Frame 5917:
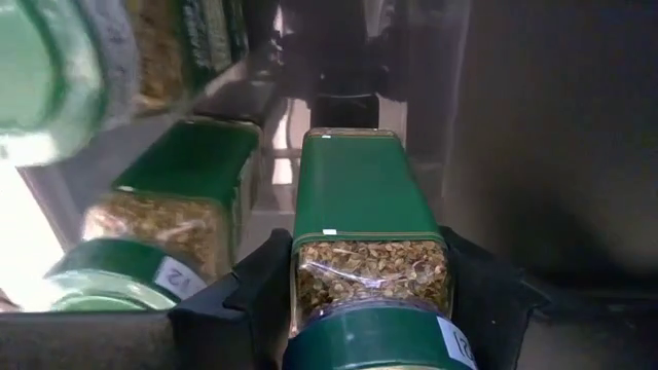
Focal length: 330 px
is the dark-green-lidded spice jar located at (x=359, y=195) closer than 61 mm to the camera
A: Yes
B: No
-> B
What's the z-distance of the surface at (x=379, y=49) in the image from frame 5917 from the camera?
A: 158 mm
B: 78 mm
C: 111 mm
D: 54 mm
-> A
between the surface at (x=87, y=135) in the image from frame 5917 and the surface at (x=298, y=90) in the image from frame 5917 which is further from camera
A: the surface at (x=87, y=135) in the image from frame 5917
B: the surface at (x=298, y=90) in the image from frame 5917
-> B
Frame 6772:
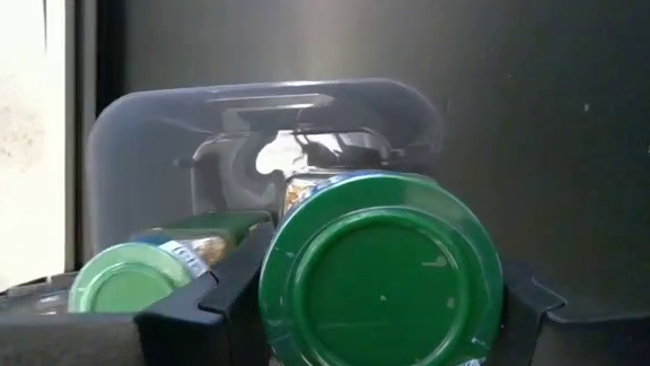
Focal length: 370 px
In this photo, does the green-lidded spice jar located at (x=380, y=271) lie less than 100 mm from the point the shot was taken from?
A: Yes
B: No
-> A
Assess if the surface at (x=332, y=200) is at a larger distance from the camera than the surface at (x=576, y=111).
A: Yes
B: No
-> B
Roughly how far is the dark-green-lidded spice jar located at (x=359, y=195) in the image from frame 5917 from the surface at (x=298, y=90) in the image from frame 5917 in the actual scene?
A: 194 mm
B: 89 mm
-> B
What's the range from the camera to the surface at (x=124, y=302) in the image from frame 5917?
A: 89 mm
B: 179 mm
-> A
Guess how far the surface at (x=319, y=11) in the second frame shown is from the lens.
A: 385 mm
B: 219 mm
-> B
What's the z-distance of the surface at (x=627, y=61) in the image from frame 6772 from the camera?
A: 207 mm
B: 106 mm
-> A
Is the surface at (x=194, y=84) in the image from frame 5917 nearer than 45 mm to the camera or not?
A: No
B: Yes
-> A
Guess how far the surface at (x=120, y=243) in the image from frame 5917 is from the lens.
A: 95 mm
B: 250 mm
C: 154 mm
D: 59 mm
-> A
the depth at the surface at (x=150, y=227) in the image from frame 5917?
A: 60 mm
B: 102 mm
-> B
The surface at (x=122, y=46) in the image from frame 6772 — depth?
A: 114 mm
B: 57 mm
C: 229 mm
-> C
